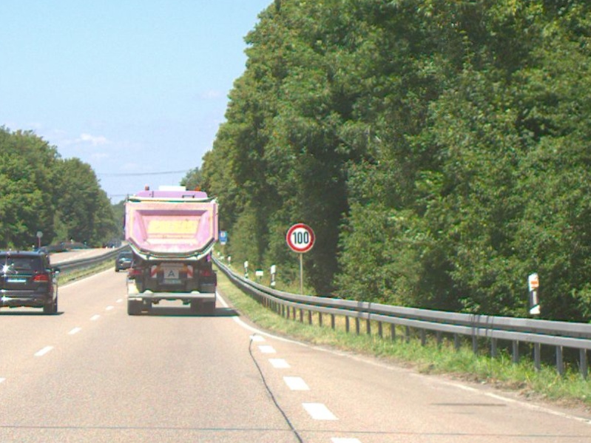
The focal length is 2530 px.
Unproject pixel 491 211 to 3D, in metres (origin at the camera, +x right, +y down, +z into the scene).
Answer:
(2.93, -0.14, 38.31)

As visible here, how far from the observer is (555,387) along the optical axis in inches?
1250

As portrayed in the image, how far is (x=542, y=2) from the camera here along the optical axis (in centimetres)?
3856

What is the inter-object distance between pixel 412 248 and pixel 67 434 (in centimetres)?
3357

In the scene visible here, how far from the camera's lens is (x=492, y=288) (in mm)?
42792

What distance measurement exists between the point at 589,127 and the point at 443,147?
8522mm

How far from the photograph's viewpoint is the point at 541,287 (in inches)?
1454

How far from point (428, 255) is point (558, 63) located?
30.6 feet

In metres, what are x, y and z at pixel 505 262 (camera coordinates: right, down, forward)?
(3.23, 0.62, 39.39)

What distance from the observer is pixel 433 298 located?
5071cm

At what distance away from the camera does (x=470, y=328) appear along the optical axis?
4018 centimetres

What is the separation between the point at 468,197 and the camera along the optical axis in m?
46.8

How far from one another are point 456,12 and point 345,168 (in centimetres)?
2536

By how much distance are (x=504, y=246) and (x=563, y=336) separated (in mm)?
7242

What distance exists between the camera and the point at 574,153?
39310mm

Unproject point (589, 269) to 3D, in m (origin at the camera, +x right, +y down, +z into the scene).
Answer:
(4.01, 0.65, 34.84)

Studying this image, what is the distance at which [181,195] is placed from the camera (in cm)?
7731
